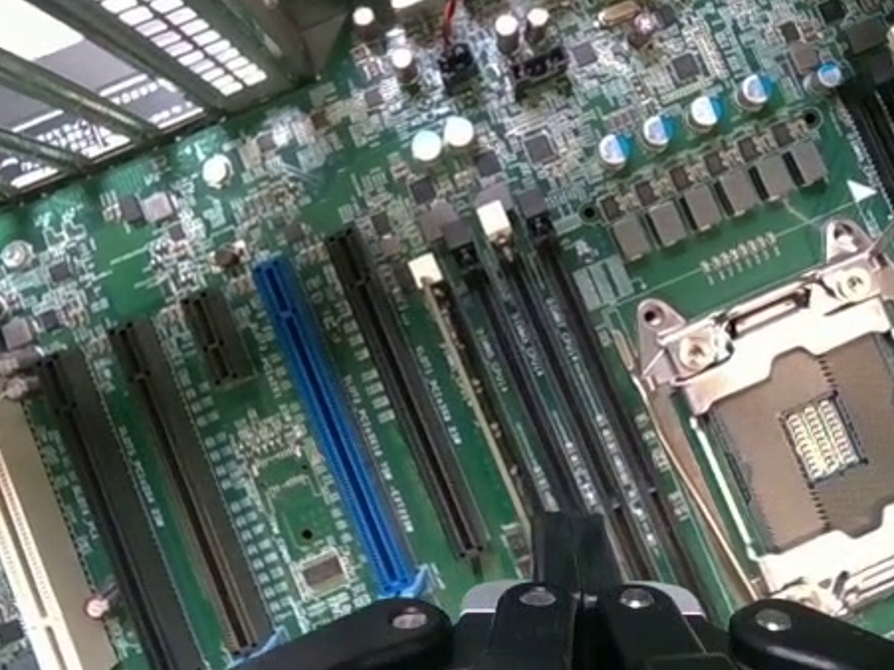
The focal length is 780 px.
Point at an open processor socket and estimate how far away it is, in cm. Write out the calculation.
Position in the image: (831, 431)
Edges: (753, 297), (893, 591)
Span in the image = sqrt((893 - 753)^2 + (591 - 297)^2) = 326 px
Actual span: about 8.4 cm
Depth = focal length * actual span / span in the image = 780 * 8.4 / 326 = 20.1 cm
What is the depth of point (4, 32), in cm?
14.1
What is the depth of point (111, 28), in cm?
14.6
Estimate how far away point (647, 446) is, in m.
0.202
